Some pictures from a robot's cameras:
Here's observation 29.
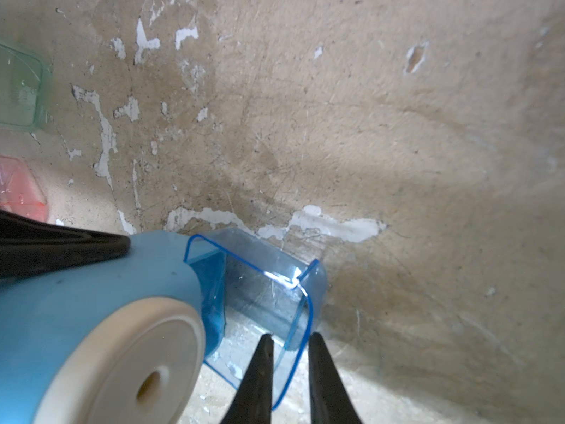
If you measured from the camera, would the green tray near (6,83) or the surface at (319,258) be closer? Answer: the surface at (319,258)
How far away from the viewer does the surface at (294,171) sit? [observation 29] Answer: 11.0 centimeters
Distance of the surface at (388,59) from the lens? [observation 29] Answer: 9.1 centimeters
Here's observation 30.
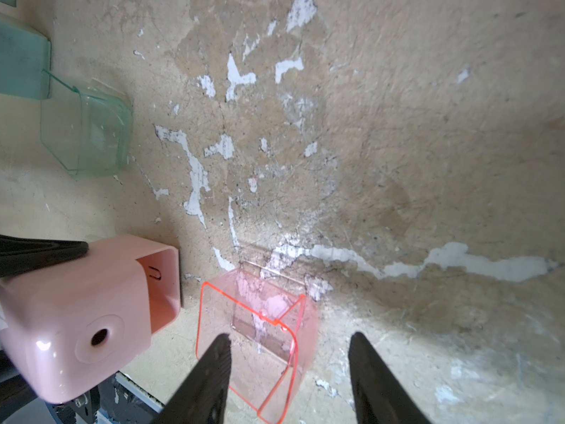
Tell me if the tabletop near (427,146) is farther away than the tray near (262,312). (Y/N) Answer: N
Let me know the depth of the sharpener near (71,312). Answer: 11.0 centimeters
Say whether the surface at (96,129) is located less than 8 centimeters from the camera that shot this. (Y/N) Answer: N
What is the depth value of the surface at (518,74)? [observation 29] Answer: 7.6 centimeters
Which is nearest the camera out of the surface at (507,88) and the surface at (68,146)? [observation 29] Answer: the surface at (507,88)
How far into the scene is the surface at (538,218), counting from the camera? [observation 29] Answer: 7.8 centimeters
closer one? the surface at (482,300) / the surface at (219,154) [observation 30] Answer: the surface at (482,300)
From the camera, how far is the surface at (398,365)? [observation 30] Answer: 11.8 centimeters
